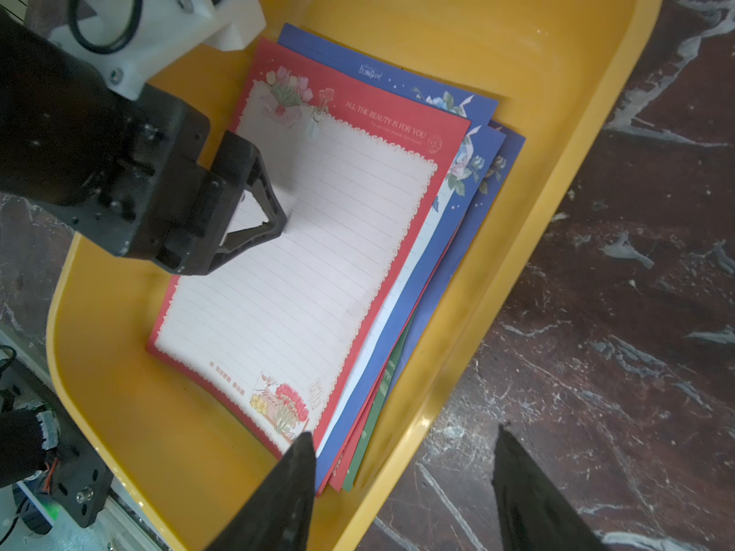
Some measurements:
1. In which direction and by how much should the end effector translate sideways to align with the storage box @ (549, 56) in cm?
right by 8.2 cm
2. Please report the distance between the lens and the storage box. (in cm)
17.6 cm
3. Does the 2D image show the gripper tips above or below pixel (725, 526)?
above
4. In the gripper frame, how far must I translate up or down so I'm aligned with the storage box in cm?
up by 11.1 cm
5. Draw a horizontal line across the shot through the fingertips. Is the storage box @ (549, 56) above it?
yes
